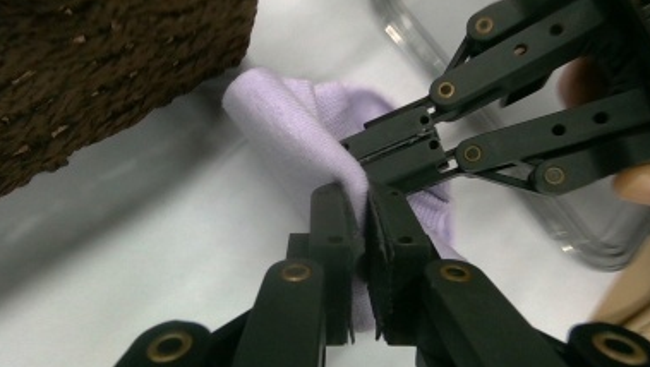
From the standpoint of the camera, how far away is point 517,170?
116 millimetres

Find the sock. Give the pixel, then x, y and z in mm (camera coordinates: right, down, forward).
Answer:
(294, 120), at (-8, -16, 97)

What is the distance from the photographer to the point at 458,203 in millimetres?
175

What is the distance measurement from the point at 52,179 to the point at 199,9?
0.254 feet

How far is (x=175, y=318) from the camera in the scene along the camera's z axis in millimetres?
127

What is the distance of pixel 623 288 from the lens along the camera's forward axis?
0.937 ft

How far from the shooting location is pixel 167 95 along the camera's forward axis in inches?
5.36

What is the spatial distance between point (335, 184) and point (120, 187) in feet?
0.271

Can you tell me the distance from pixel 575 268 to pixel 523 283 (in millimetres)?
34

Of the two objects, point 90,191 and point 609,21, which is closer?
point 609,21

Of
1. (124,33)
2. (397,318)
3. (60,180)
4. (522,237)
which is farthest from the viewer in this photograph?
(522,237)

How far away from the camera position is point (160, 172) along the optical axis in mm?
138

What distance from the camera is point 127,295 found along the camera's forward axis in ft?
0.407

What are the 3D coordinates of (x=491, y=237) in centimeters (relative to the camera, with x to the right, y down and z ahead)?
(7.8, 2.6, 17.6)

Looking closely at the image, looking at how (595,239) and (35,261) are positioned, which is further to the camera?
(595,239)

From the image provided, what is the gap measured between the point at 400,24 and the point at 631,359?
0.580ft

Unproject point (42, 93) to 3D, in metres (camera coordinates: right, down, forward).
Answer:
(-0.075, -0.024, 0.098)

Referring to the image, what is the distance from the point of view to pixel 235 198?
0.473 feet
